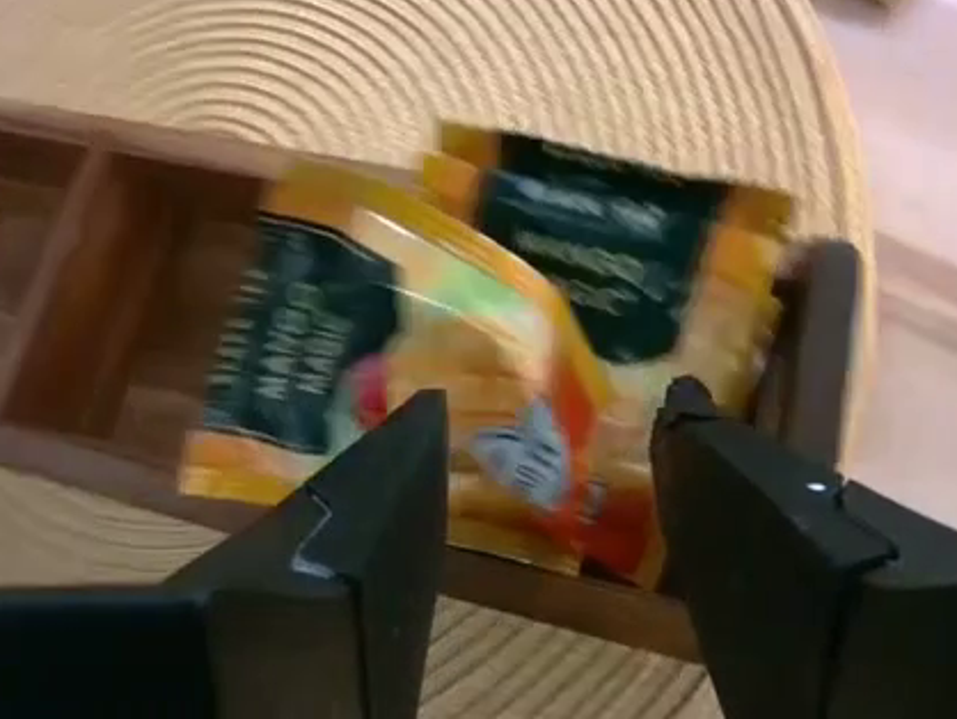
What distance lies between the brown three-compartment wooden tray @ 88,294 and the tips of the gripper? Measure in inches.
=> around 5.0 in
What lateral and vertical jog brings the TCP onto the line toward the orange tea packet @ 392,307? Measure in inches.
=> left 1.1 in / up 0.5 in
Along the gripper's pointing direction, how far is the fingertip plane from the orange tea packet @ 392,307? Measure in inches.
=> around 0.6 in
